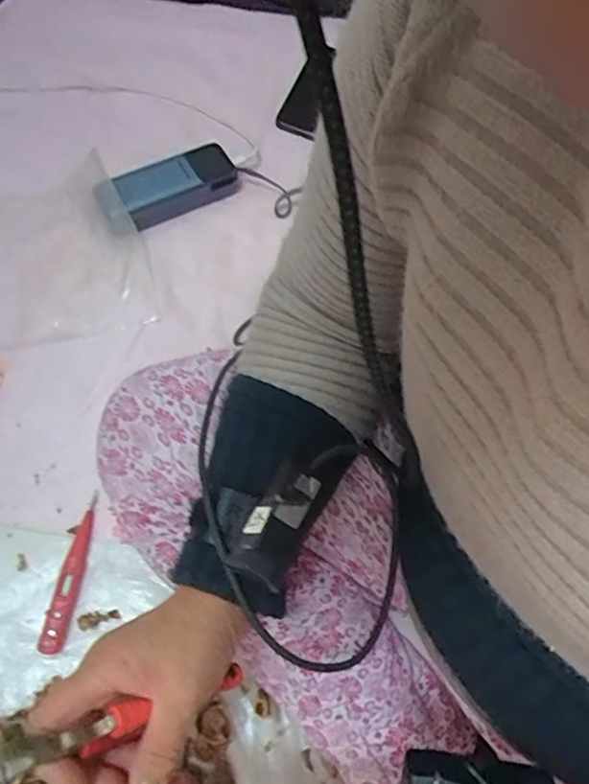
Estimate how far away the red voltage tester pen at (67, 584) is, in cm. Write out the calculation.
Edge pixels: (95, 493), (48, 656)
Real size parallel to the image plane ≈ 14.5 cm
Size in the image = √((95 − 48)² + (656 − 493)²) = 170 px
Focal length ≈ 560 px
Distance = focal length × real size / size in the image = 560 × 14.5 / 170 = 47.8 cm
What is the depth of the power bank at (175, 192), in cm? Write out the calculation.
Edge pixels: (104, 209), (230, 159)
Real size parallel to the image plane ≈ 15.4 cm
Size in the image = √((230 − 104)² + (209 − 159)²) = 136 px
Distance = focal length × real size / size in the image = 560 × 15.4 / 136 = 63.4 cm
